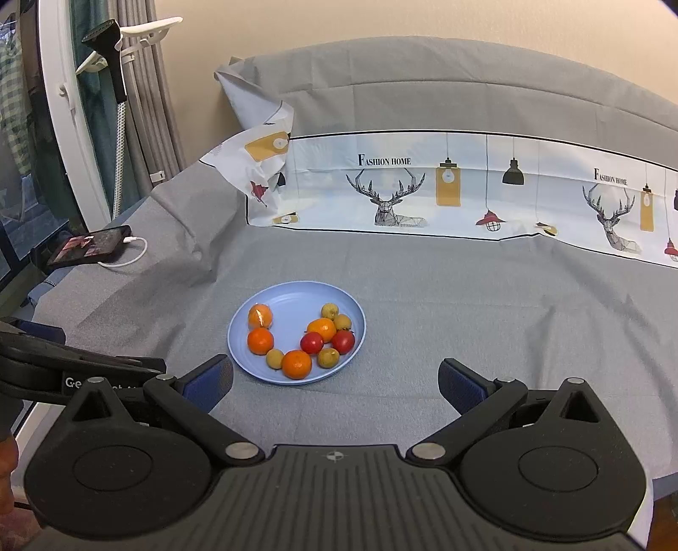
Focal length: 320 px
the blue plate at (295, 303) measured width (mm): 194
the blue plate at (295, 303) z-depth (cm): 50
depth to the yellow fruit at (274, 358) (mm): 400
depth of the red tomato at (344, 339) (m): 0.41
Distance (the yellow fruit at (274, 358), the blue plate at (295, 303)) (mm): 121
